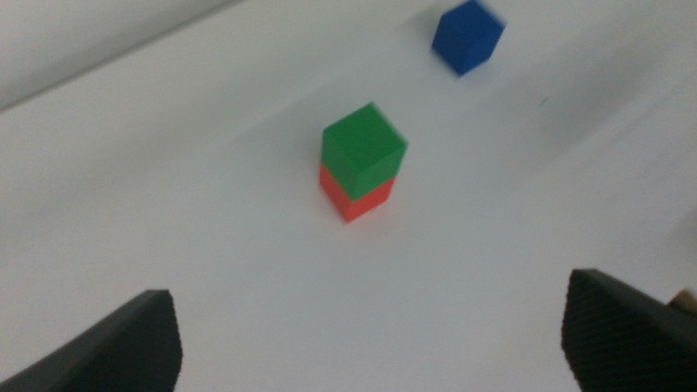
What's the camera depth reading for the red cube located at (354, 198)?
approx. 0.420 meters
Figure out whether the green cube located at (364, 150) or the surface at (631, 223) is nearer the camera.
the green cube located at (364, 150)
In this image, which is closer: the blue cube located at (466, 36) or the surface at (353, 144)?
the surface at (353, 144)
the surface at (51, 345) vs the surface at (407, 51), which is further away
the surface at (407, 51)
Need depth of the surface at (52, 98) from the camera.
approx. 0.499 meters
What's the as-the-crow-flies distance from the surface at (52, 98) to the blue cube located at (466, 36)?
approx. 0.430 meters
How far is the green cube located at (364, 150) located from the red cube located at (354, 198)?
approx. 0.049 meters
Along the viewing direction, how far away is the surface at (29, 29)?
approx. 0.501 meters
